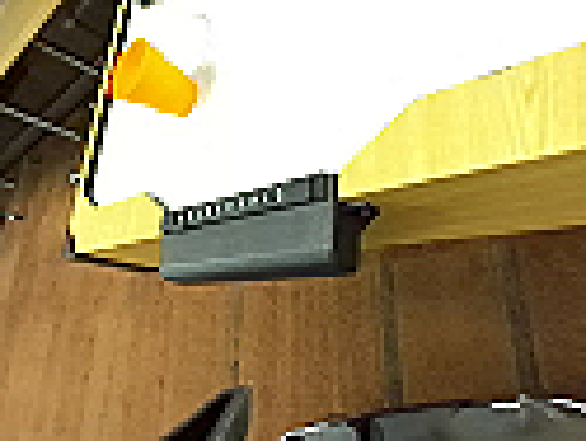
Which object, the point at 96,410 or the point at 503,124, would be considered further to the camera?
the point at 96,410

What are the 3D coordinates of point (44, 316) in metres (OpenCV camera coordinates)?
(-1.583, 0.617, 2.828)

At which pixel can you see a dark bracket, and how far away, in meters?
(250,227), 0.350 meters

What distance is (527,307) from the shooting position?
2.889 feet

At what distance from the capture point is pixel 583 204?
0.25 meters

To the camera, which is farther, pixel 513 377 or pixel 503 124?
pixel 513 377

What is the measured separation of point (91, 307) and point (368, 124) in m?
2.41

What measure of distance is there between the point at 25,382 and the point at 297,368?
223.8 cm

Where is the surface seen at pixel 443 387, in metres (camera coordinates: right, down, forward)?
(0.348, 0.387, 0.959)

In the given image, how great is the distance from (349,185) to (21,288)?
147.94 inches

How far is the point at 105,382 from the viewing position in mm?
2036

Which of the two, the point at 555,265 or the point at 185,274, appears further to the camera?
the point at 555,265

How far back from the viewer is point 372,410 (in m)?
1.06

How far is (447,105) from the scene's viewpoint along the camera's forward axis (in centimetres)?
24.3

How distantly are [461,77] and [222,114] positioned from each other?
269 mm

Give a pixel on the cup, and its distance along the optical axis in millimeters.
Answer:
(157, 77), 473 millimeters

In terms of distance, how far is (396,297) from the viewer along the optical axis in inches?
43.26

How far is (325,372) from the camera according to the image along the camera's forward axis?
1.19 metres

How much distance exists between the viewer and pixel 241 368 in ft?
4.70
